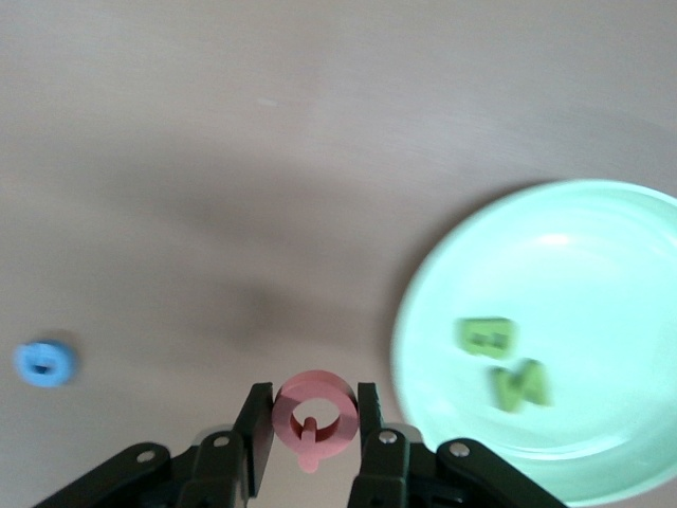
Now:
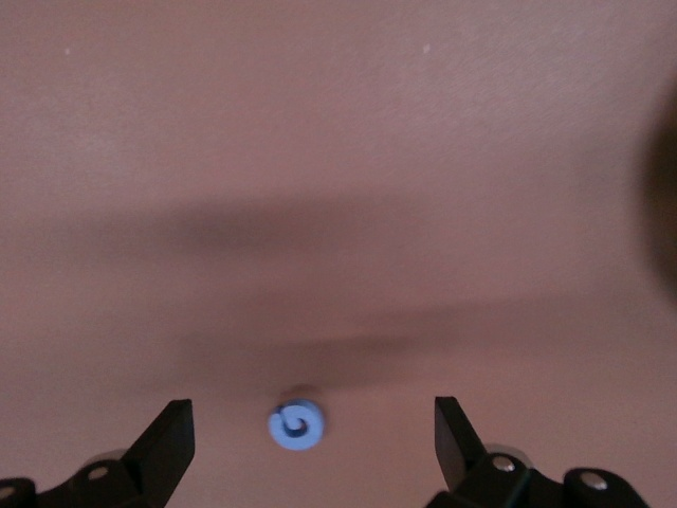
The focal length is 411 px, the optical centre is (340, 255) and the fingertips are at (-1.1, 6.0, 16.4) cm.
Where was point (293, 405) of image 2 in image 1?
[48, 345]
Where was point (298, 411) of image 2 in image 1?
[51, 351]
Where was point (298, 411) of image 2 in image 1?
[51, 351]
